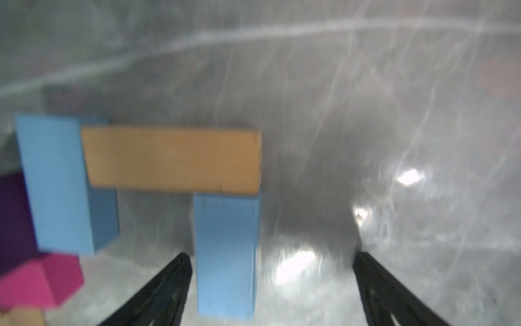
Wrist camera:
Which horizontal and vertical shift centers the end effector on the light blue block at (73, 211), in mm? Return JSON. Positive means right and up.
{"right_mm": -94, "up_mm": 30}
